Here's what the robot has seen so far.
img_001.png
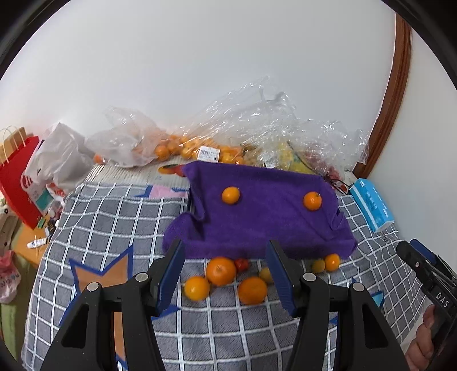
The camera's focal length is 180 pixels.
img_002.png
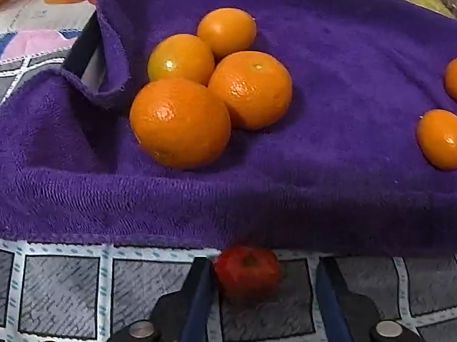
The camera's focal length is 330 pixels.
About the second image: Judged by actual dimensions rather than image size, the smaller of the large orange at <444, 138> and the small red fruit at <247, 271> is the small red fruit.
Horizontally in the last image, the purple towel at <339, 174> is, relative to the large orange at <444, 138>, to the left.
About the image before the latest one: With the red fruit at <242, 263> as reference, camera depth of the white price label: farther.
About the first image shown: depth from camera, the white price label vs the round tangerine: farther
